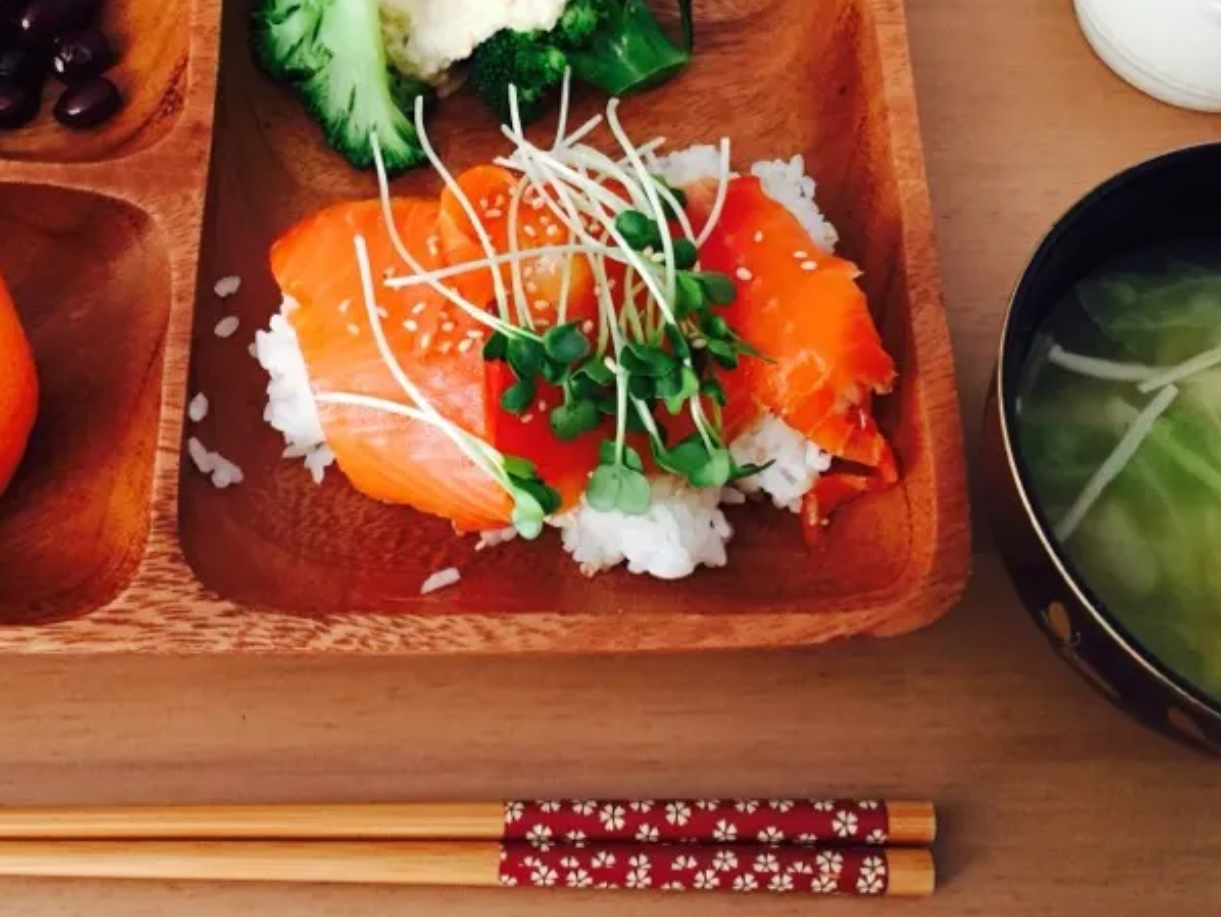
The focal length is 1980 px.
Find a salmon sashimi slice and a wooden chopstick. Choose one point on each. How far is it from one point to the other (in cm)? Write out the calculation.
Salmon sashimi slice: at (413, 346), depth ≈ 36.2 cm
Wooden chopstick: at (364, 858), depth ≈ 33.2 cm
Offset across the image ≈ 8.5 cm
Depth offset = 36.2 − 33.2 = 3.0 cm
Straight-line distance = √(offset across the image² + depth offset²) = √(8.5² + 3.0²) = 9.0 cm
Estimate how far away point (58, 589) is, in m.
0.354
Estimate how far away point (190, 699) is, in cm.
35.0
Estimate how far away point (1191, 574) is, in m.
0.328
